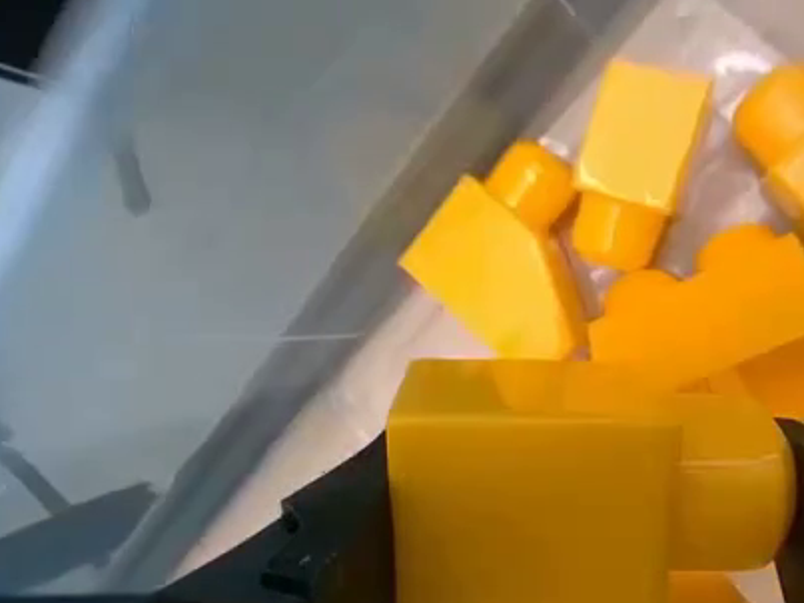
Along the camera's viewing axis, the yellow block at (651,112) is 18 cm out.
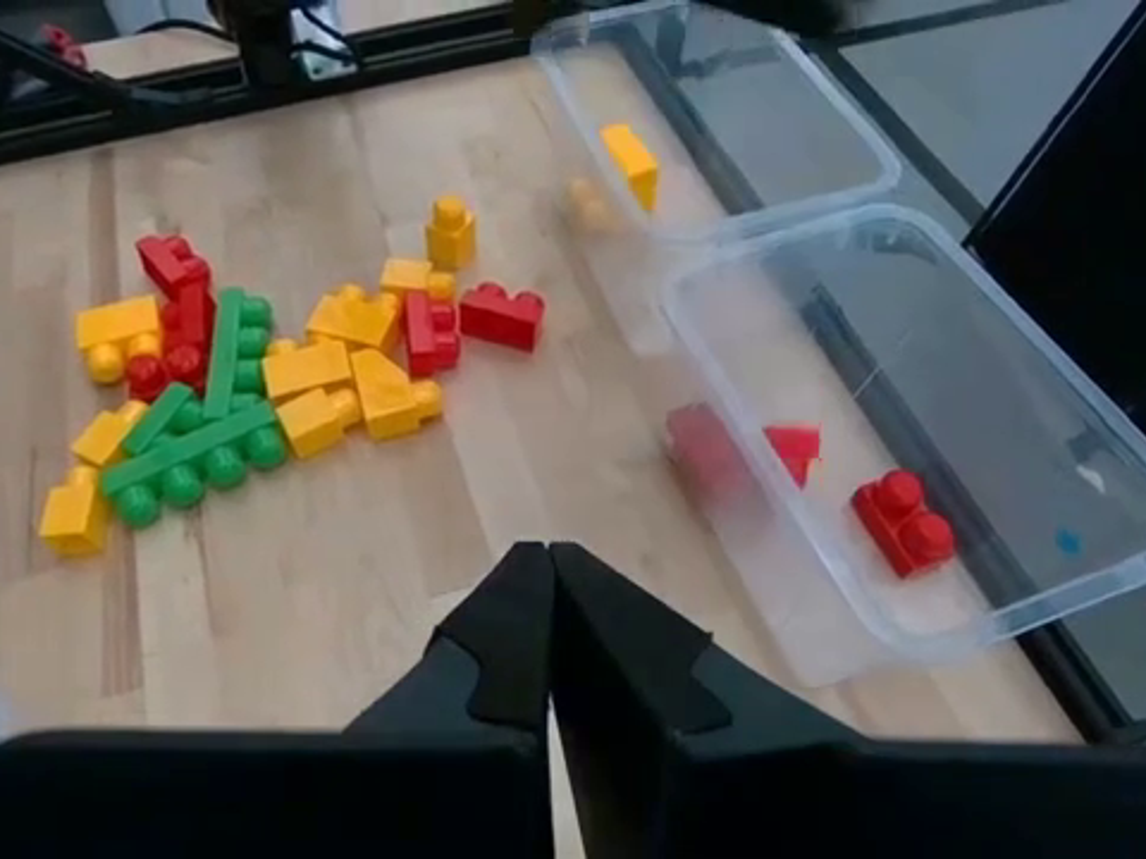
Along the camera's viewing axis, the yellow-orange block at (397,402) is 56 cm out.
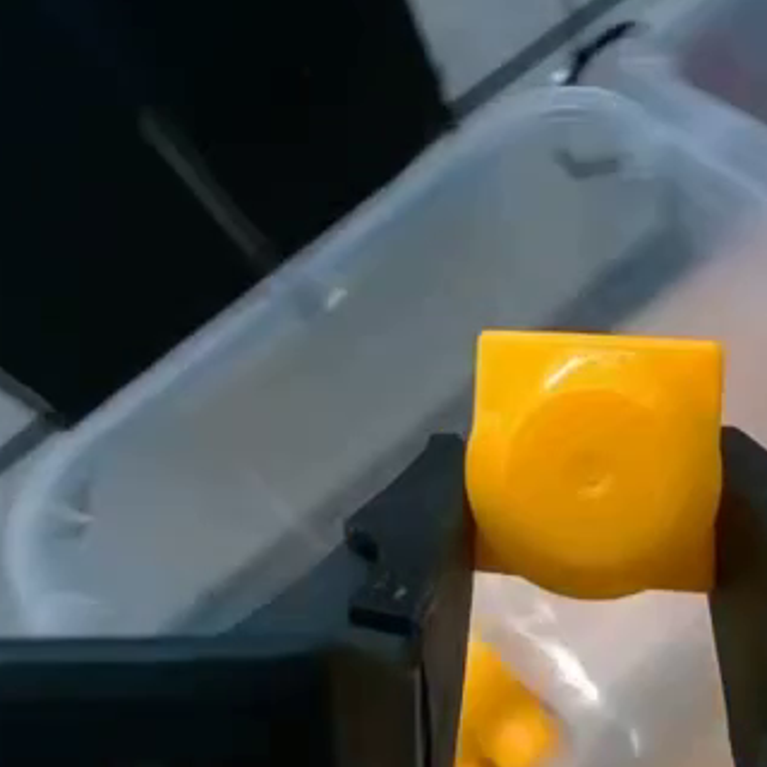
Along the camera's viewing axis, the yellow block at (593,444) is 9 cm out.
